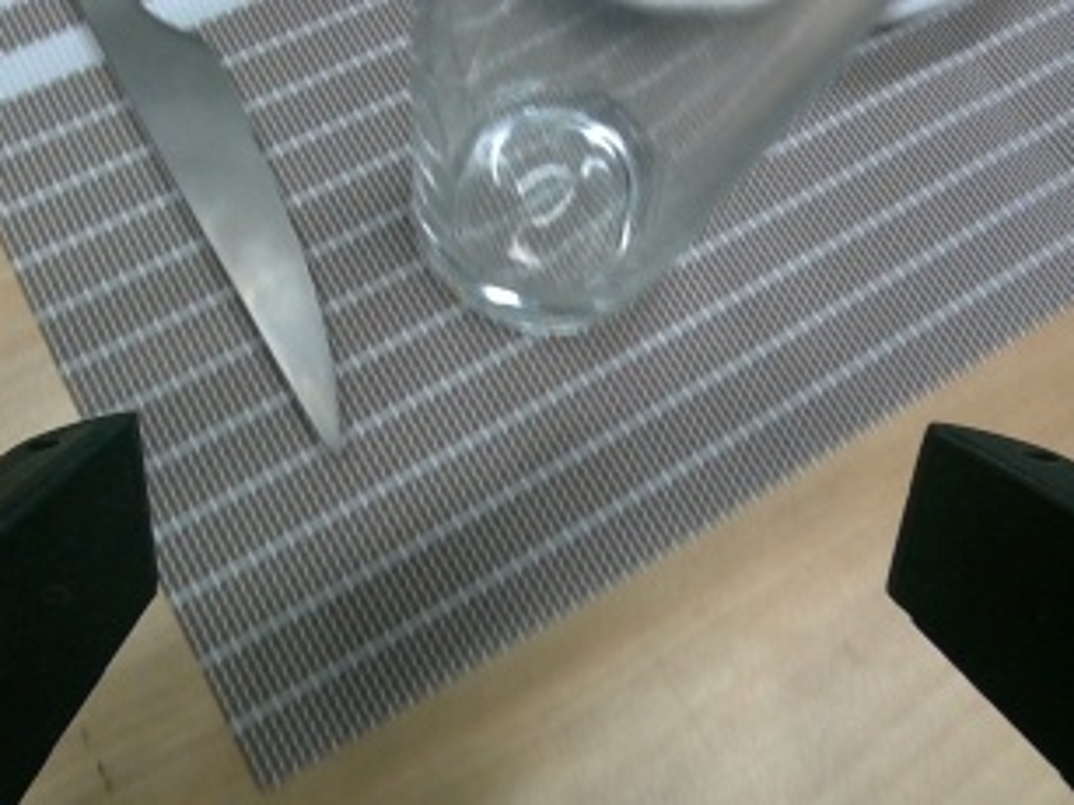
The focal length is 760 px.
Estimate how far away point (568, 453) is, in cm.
15.4
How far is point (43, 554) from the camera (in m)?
0.070
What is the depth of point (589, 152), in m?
0.170
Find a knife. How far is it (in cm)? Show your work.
Position in the image: (236, 225)
Opposite edges: (201, 227), (277, 183)
Size in pixels = √((277 − 201)² + (227 − 183)²) = 88 px
Physical size ≈ 1.8 cm
Depth = focal length × physical size ÷ size in pixels = 760 × 1.8 ÷ 88 = 15.5 cm
